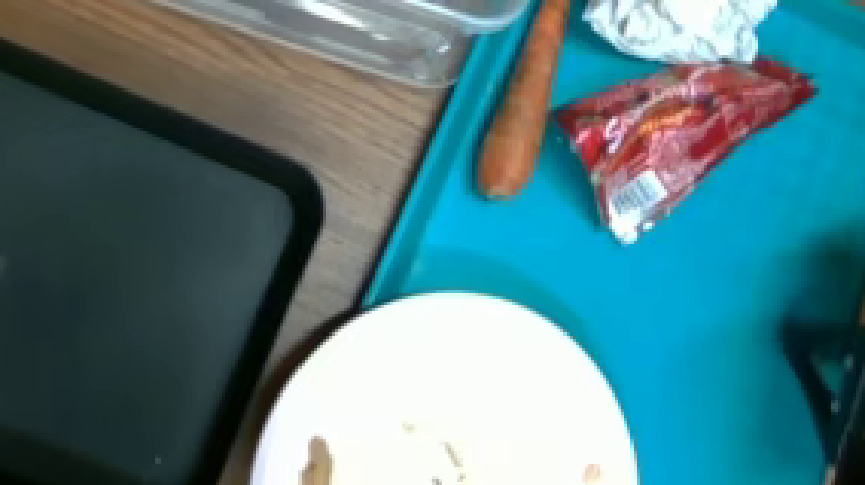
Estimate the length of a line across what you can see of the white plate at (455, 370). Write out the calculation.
Real size ≈ 18.6 cm
Edge pixels: (254, 475), (635, 475)
Size in the image = 635 − 254 = 381 px
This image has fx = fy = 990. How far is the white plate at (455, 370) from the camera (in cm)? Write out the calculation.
Distance = focal length × real size / size in the image = 990 × 18.6 / 381 = 48.3 cm
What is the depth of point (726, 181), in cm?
52.4
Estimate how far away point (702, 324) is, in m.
0.509
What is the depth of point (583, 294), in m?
0.501
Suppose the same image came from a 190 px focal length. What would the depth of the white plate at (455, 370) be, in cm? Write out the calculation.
Distance = focal length × real size / size in the image = 190 × 18.6 / 381 = 9.3 cm
